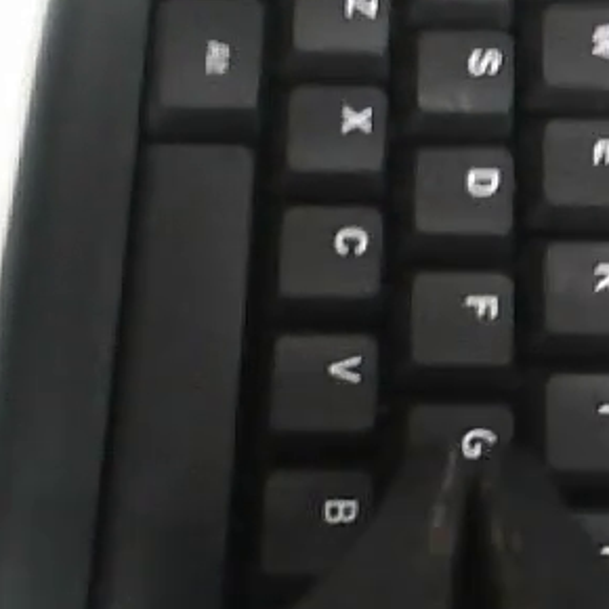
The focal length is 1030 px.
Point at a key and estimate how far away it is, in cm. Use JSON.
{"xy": [208, 40], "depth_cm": 15.6}
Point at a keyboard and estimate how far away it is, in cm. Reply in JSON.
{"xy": [479, 137], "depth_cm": 15.5}
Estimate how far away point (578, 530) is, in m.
0.095
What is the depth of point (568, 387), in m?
0.143
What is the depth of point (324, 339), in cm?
14.5
